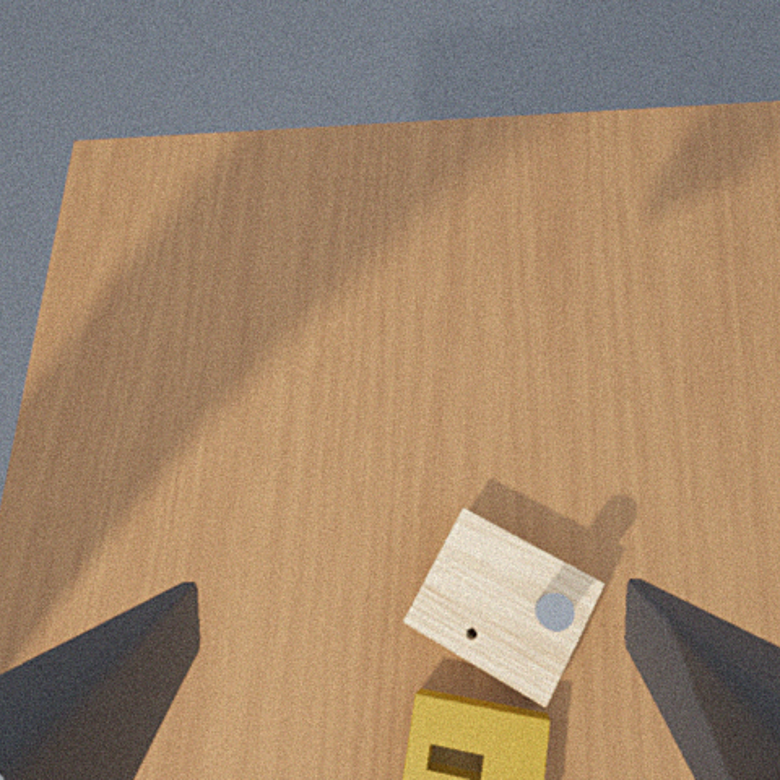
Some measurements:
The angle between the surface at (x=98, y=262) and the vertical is 90 degrees.
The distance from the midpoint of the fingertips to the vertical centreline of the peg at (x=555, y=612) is 41 millimeters.
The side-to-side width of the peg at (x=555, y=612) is 17 millimeters.
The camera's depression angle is 71 degrees.
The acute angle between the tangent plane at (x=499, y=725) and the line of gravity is 90 degrees.
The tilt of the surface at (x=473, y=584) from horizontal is 0 degrees.
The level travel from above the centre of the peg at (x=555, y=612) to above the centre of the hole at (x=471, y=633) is 42 millimeters.
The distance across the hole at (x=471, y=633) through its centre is 6 millimeters.
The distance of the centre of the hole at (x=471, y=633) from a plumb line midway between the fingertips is 15 millimeters.
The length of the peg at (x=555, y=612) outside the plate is 42 millimeters.
